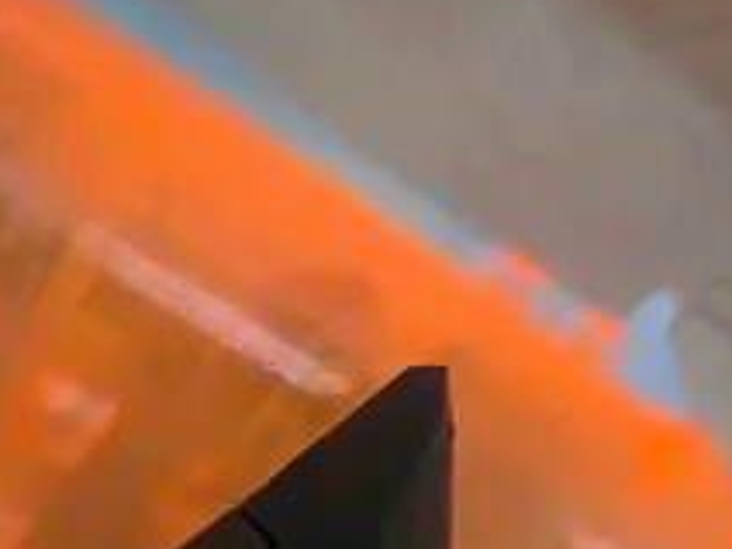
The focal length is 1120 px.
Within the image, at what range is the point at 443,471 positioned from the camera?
0.09 m

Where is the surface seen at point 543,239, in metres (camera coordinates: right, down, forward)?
(0.028, -0.005, 0.169)

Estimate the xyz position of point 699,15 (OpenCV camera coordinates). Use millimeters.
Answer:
(47, -36, 151)

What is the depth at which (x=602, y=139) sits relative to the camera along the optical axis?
16.1 centimetres

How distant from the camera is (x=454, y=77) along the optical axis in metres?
0.16

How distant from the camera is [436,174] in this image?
0.17m

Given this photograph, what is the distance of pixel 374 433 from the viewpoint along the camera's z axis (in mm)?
88

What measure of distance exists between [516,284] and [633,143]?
2.9cm

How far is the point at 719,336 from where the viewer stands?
0.18 metres

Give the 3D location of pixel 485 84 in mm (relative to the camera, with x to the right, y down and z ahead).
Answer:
(17, -27, 158)

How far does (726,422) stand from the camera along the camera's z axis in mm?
184

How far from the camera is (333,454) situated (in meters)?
0.09

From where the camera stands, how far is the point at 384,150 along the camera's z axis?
0.535 ft
